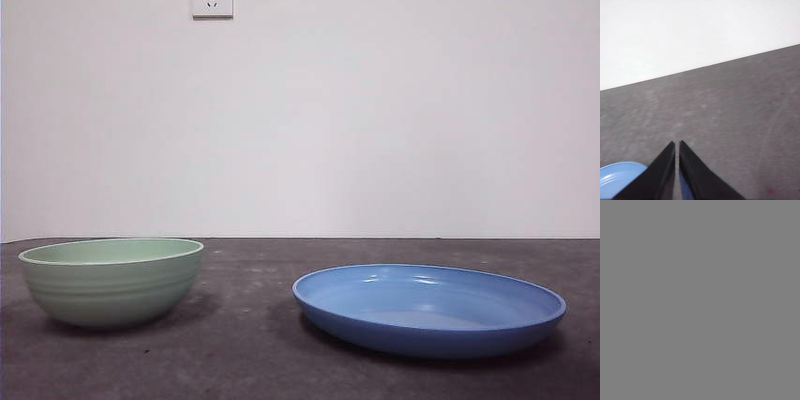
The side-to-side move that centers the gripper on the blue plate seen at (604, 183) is 13.8 centimetres left.
